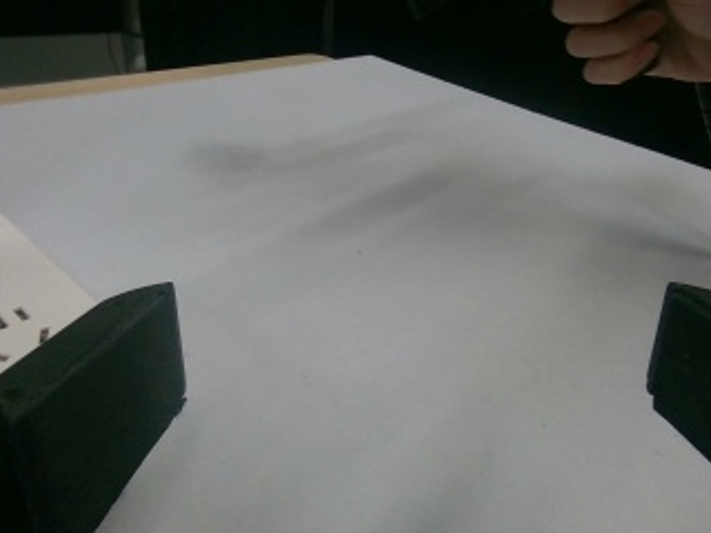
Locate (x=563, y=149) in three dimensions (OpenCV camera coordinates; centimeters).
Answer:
(20.9, -11.7, 47.6)

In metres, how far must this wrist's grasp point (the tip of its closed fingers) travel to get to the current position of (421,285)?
0.154

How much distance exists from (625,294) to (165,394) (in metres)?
0.286

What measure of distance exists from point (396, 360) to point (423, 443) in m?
0.042

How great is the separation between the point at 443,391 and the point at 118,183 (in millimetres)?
234

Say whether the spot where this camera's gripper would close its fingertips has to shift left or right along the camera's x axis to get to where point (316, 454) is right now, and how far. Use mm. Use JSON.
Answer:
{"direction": "left", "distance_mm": 27}

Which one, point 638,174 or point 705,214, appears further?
point 638,174

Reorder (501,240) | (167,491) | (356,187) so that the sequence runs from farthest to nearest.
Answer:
(356,187) → (501,240) → (167,491)

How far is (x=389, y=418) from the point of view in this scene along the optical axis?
19.2cm

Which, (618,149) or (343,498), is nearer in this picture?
(343,498)

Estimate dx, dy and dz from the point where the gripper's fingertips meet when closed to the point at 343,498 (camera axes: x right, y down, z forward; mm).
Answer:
(-17, 71, 49)

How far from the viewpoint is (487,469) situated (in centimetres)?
17.9

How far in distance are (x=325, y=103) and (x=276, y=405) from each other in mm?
362

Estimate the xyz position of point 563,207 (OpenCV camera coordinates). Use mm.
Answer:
(163, -46, 373)

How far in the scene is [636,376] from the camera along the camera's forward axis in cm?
23.0

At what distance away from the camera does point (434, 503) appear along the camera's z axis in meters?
0.165

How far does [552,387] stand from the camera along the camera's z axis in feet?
0.713

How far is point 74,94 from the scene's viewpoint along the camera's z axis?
0.417 m

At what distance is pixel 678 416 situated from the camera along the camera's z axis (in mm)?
76

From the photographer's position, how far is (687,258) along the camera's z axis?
13.19 inches

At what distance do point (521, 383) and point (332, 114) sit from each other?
0.326 metres

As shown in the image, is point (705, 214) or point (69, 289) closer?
point (69, 289)

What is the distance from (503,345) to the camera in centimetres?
23.5

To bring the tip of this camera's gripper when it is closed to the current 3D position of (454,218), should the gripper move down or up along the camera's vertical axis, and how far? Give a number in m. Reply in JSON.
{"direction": "up", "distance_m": 0.041}

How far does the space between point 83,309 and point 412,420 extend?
0.129 metres

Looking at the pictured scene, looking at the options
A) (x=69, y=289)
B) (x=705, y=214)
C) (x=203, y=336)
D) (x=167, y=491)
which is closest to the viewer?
(x=167, y=491)

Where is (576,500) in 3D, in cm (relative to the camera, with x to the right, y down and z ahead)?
(8.1, 8.6, 17.3)
